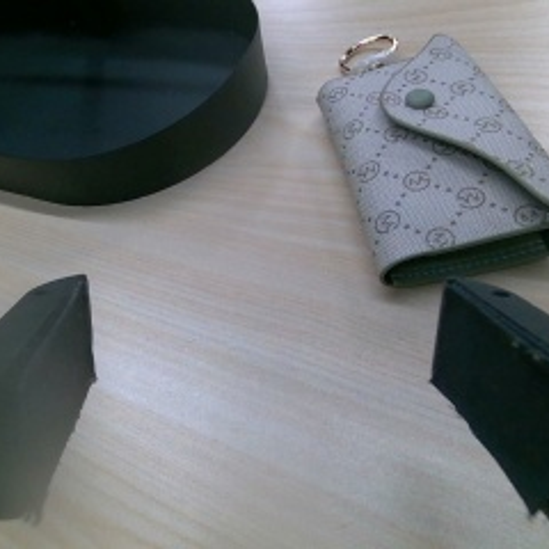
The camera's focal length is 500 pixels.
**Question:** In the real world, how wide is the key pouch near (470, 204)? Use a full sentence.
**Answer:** A grasp on the key pouch near (470, 204) requires a jaw opening of about 6.1 cm.

